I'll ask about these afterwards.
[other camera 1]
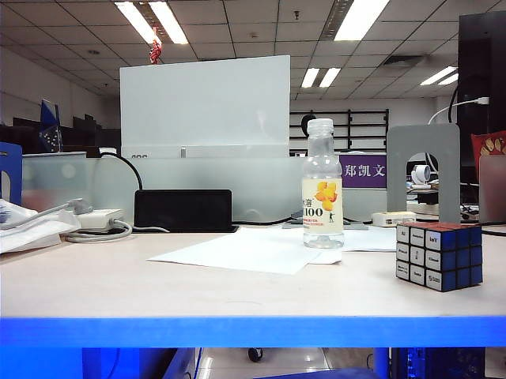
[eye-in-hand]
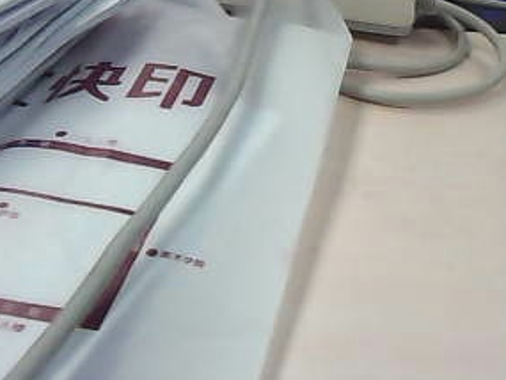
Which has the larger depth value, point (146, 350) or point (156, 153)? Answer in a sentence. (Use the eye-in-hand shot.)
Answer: I'd go with point (156, 153).
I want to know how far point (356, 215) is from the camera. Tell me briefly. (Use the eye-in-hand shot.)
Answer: About 14.0 inches.
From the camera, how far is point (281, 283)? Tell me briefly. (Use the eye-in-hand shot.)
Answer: Roughly 11.8 inches.
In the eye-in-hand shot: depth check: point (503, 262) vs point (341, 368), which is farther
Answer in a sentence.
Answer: That would be point (503, 262).
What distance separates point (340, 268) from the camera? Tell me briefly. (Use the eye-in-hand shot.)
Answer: 12.8 inches or so.
